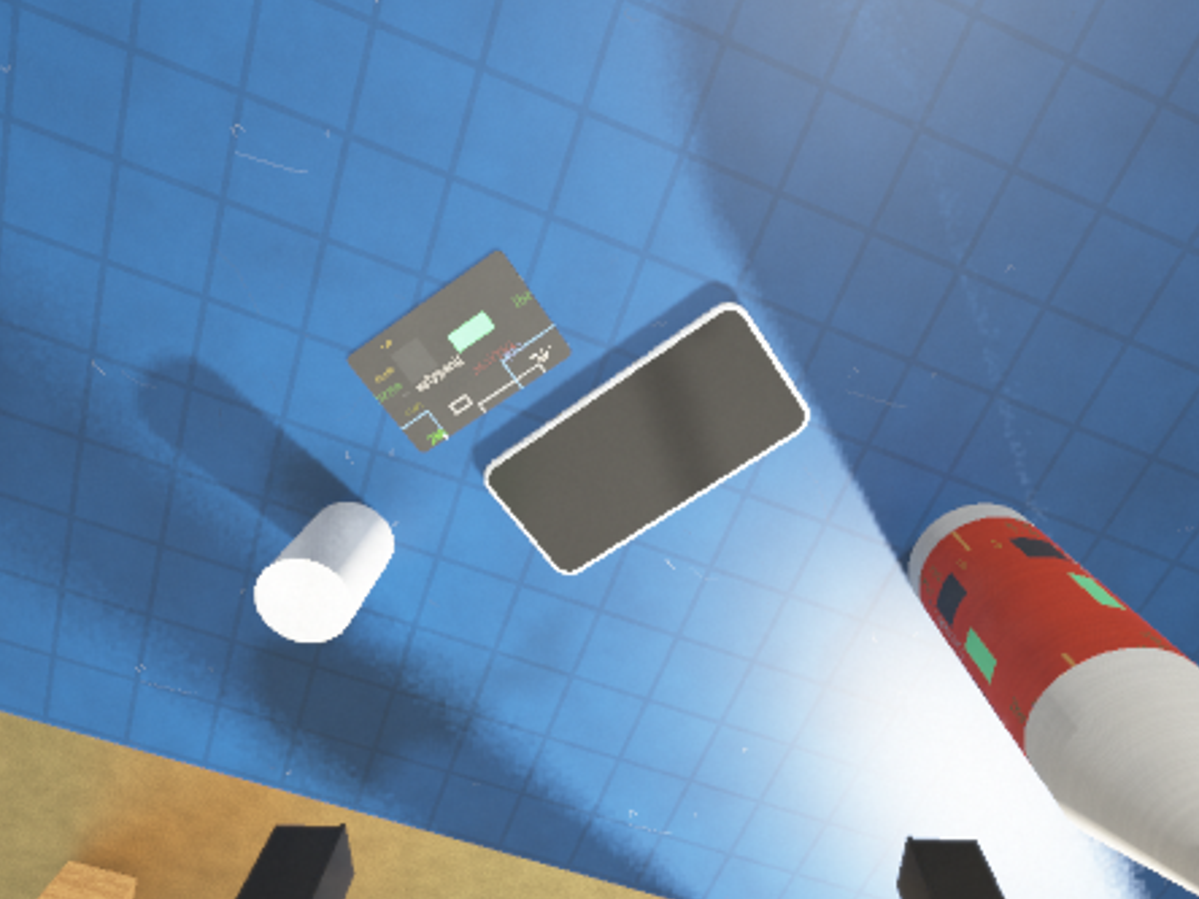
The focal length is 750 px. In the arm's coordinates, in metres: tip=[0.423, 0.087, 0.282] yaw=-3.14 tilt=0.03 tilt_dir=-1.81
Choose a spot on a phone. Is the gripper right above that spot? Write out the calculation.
Phone: at (649, 441)
Where the gripper would land: (630, 424)
Error right in the picture ≈ 0.008 m
Error up in the picture ≈ -0.008 m
Picture right, in the arm's axes = (cos(yaw), sin(yaw)) = (cos(-3.14), sin(-3.14)) = (-1.000, -0.002)
Picture up, in the arm's axes = (-sin(yaw), cos(yaw)) = (0.002, -1.000)
Move = error right × picture right + error up × picture up = 0.008 × (-1.000, -0.002) + (-0.008) × (0.002, -1.000) = (-0.008, 0.008) m
New position = tip + move = (0.423, 0.087) + (-0.008, 0.008) = (0.415, 0.095) m
Length of the move = √((-0.008)² + 0.008²) = 0.011 m
Lined up (within 0.02 m)? 0.011 < 0.02, so yes
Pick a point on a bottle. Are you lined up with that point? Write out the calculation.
Bottle: at (1135, 741)
Where the gripper would land: (630, 424)
Error right in the picture ≈ 0.152 m
Error up in the picture ≈ -0.051 m
Picture right, in the arm's axes = (cos(yaw), sin(yaw)) = (cos(-3.14), sin(-3.14)) = (-1.000, -0.002)
Picture up, in the arm's axes = (-sin(yaw), cos(yaw)) = (0.002, -1.000)
Move = error right × picture right + error up × picture up = 0.152 × (-1.000, -0.002) + (-0.051) × (0.002, -1.000) = (-0.152, 0.051) m
New position = tip + move = (0.423, 0.087) + (-0.152, 0.051) = (0.271, 0.138) m
Length of the move = √((-0.152)² + 0.051²) = 0.160 m
Lined up (within 0.02 m)? 0.160 ≥ 0.02, so no
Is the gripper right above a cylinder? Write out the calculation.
Cylinder: at (325, 573)
Where the gripper would land: (630, 424)
Error right in the picture ≈ -0.123 m
Error up in the picture ≈ -0.051 m
Picture right, in the arm's axes = (cos(yaw), sin(yaw)) = (cos(-3.14), sin(-3.14)) = (-1.000, -0.002)
Picture up, in the arm's axes = (-sin(yaw), cos(yaw)) = (0.002, -1.000)
Move = error right × picture right + error up × picture up = -0.123 × (-1.000, -0.002) + (-0.051) × (0.002, -1.000) = (0.123, 0.051) m
New position = tip + move = (0.423, 0.087) + (0.123, 0.051) = (0.546, 0.138) m
Length of the move = √(0.123² + 0.051²) = 0.133 m
Lined up (within 0.02 m)? 0.133 ≥ 0.02, so no
